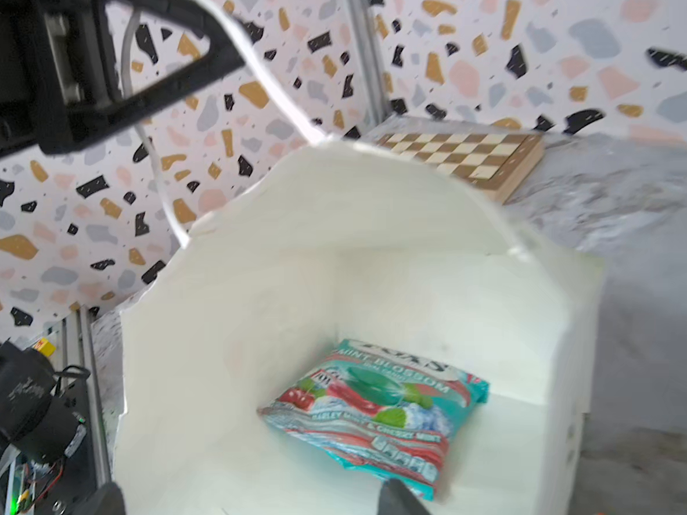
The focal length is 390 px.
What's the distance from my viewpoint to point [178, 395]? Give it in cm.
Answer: It's about 21.4 cm away.
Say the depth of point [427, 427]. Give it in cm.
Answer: About 28.8 cm.
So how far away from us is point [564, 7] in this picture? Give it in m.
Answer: Close to 0.579 m.
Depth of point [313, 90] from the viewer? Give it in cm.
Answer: I'd estimate 80.5 cm.
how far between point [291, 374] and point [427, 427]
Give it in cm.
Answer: Straight line: 11.0 cm.
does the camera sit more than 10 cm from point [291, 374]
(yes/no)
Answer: Yes.
